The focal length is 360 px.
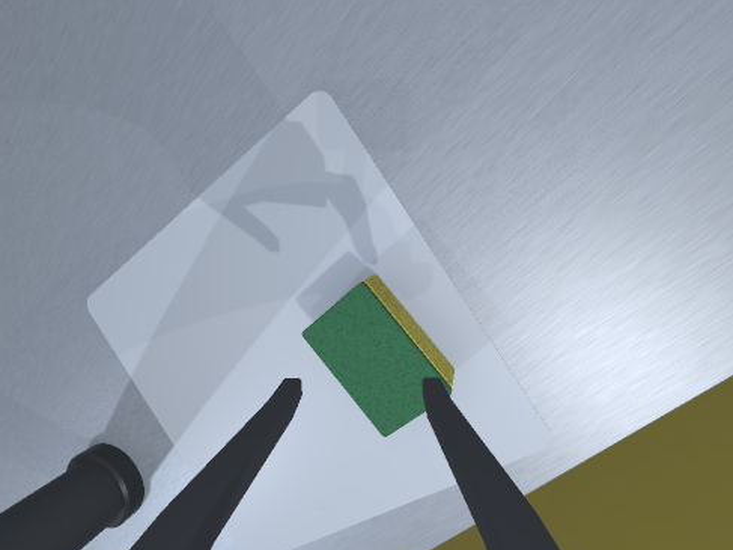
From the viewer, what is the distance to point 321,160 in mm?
287

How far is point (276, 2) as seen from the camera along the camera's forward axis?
0.278m

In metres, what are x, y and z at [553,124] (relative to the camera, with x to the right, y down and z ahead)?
(0.124, -0.100, 0.238)

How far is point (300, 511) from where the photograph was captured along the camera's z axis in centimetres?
34.7

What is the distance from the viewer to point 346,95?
274 millimetres

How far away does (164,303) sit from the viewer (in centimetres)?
35.4

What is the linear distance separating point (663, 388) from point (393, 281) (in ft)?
0.655

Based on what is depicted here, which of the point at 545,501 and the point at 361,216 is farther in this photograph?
the point at 545,501

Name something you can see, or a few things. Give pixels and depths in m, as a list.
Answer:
- sponge [378,354]: 0.255 m

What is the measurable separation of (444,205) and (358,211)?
66 mm

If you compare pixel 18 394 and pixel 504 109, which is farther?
pixel 18 394

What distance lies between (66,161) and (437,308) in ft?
1.259

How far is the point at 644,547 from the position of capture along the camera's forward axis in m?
0.534

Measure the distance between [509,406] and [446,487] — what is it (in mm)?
91

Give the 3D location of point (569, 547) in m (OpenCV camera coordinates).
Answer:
(0.355, 0.475, 0.624)

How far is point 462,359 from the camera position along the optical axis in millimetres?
279

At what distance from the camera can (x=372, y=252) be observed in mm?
286

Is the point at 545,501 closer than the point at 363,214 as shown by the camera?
No
